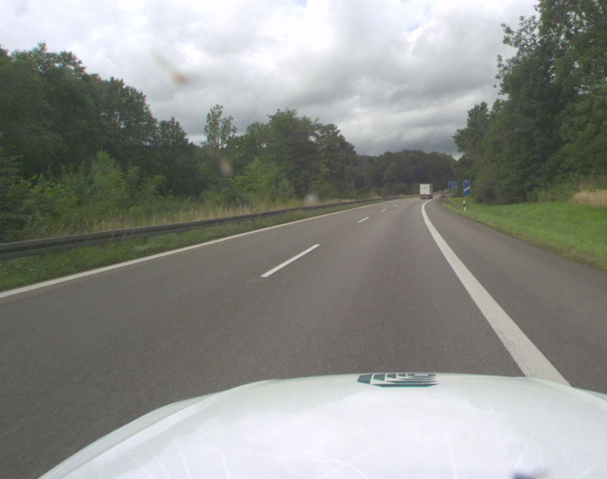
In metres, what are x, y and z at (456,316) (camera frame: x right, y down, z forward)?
(1.91, 0.94, 5.80)

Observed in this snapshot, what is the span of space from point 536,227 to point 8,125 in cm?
2946

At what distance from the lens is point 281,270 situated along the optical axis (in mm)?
10159

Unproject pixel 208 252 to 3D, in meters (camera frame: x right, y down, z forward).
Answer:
(-2.47, 0.32, 13.97)

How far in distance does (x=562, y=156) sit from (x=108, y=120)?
56961 millimetres

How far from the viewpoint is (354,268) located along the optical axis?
1000 centimetres

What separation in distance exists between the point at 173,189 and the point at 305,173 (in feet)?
103

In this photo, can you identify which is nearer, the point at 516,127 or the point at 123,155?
the point at 516,127

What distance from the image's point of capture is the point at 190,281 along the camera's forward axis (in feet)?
31.2

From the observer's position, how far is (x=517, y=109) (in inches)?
1320

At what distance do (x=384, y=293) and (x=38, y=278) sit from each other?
265 inches

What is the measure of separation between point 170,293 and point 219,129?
2909 inches

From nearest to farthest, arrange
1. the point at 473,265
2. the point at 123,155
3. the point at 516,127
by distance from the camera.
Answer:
1. the point at 473,265
2. the point at 516,127
3. the point at 123,155

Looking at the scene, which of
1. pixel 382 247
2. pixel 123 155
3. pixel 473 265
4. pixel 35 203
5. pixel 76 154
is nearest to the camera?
pixel 473 265

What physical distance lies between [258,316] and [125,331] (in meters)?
1.49

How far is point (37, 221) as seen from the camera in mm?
15141

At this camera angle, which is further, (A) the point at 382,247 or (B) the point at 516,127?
(B) the point at 516,127

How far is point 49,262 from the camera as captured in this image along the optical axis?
10873mm

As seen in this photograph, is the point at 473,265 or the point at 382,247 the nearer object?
the point at 473,265

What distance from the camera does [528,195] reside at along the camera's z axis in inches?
1443

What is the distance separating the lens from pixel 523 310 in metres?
5.84

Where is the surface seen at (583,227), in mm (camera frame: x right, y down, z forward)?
(9069, -336, 14232)

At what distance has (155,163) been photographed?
69.8 meters
